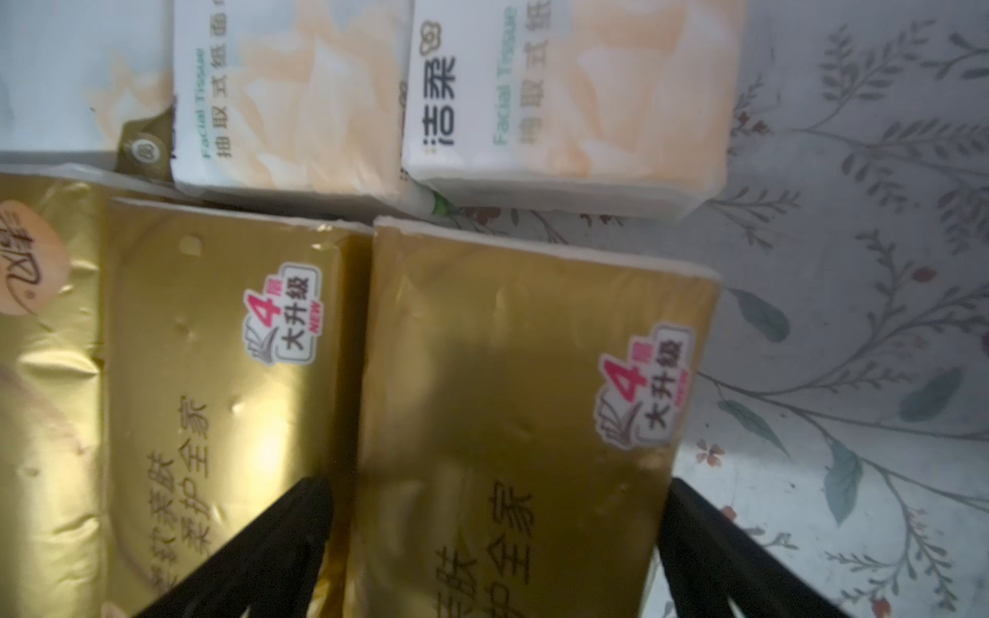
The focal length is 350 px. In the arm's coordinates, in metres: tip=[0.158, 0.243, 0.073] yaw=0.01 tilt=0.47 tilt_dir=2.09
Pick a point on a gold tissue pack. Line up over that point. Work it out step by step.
Gold tissue pack: at (469, 490)
Spot straight below the gripper: (492, 500)
Error right in the image: about -0.003 m
Error up in the image: about 0.010 m
Image right, in the arm's axes = (cos(yaw), sin(yaw)) = (cos(0.01), sin(0.01)) = (1.000, 0.010)
Image up, in the arm's axes = (-sin(yaw), cos(yaw)) = (-0.010, 1.000)
Move = error right * image right + error up * image up = -0.003 * (1.000, 0.010) + 0.010 * (-0.010, 1.000) = (-0.003, 0.010) m
Target = tip + move = (0.158, 0.243) + (-0.003, 0.010) = (0.155, 0.253) m
Length of the move = sqrt((-0.003)^2 + 0.010^2) = 0.010 m
Lined up before moving (within 0.02 m)? 0.010 < 0.02, so yes
